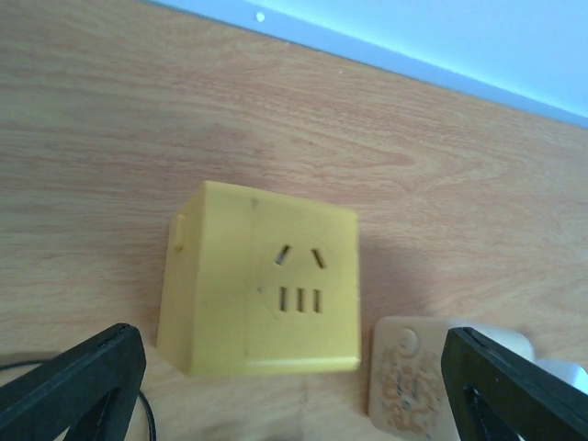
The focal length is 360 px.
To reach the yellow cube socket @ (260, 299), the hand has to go left.
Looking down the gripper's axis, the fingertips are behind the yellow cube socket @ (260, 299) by 17 millimetres.
